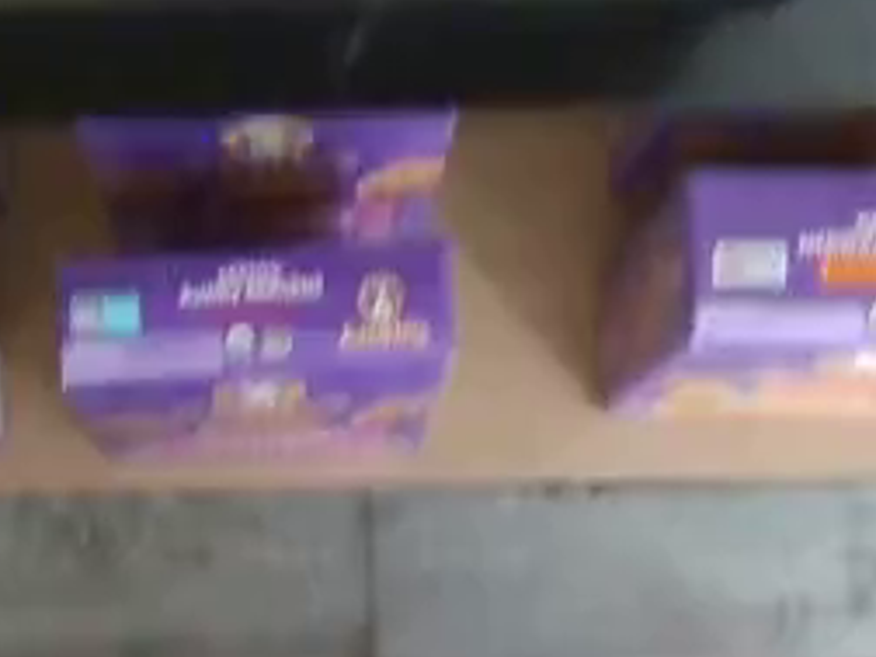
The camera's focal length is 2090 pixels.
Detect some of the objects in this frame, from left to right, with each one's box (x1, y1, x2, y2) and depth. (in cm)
1. purple snack box: [59, 240, 455, 455], 73.1 cm
2. purple snack box: [76, 111, 455, 254], 82.1 cm

